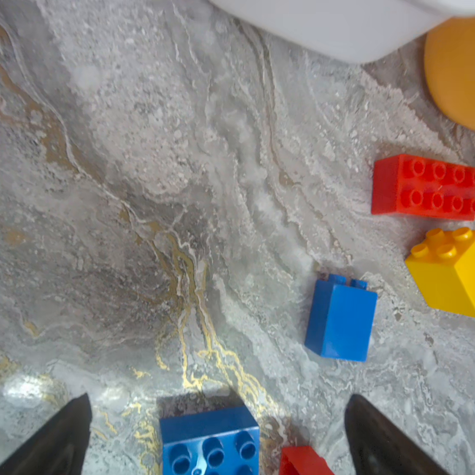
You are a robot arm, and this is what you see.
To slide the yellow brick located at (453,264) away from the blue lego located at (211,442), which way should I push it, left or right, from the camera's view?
right

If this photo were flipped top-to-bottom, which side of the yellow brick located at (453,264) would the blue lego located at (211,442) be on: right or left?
left

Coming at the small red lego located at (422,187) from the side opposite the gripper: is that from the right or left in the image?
right

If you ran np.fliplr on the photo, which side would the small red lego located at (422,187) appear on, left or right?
left

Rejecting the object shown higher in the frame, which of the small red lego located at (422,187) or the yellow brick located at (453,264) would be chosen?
the yellow brick

